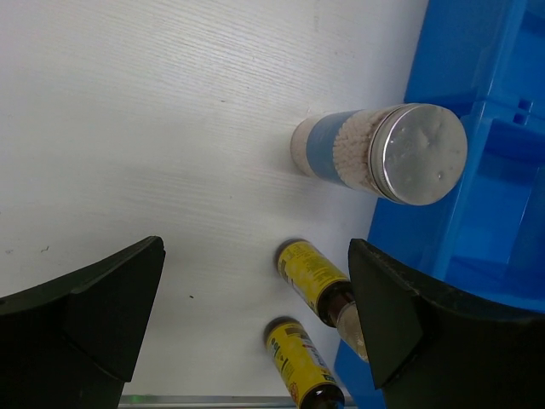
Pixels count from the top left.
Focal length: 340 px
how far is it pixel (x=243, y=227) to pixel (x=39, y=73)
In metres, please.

~0.21 m

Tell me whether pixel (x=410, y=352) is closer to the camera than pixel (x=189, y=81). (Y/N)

Y

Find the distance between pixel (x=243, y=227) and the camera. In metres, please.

~0.32 m

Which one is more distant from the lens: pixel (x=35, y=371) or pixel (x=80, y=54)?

pixel (x=80, y=54)

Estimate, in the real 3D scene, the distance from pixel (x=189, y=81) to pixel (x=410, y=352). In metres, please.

~0.27 m

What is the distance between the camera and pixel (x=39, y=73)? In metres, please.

~0.25 m

